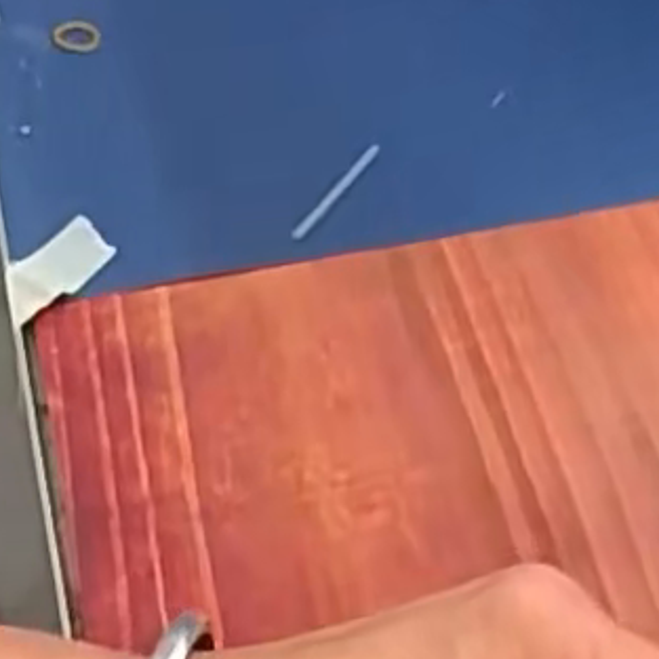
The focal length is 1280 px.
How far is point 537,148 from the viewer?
840 millimetres

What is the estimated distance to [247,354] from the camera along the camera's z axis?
1.603 feet

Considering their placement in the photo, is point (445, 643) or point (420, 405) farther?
point (420, 405)

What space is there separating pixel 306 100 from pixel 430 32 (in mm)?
107

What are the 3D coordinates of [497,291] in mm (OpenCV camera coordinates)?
(67, -16, 513)

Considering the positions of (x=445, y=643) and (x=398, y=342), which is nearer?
(x=445, y=643)

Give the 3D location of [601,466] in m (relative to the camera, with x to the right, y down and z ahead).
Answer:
(0.098, 0.049, 0.472)

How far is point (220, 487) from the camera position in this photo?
0.459m

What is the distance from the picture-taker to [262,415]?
0.475 m

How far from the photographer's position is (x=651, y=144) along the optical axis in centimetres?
79.7

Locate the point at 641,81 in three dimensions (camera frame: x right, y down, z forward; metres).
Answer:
(0.189, -0.151, 0.765)

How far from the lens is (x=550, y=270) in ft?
1.699

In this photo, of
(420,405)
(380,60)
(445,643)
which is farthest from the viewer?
(380,60)

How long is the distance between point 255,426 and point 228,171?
1.484 feet

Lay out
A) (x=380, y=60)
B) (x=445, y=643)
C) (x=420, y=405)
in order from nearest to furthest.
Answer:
(x=445, y=643) → (x=420, y=405) → (x=380, y=60)

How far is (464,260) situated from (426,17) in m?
0.308

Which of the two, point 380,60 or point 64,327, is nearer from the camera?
point 64,327

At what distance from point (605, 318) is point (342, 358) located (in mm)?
105

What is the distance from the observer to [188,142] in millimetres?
878

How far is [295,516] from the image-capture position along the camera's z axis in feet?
1.504

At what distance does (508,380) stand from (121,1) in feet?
1.324

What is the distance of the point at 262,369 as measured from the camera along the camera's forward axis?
48.5 cm

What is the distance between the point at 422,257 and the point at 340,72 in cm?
34.4
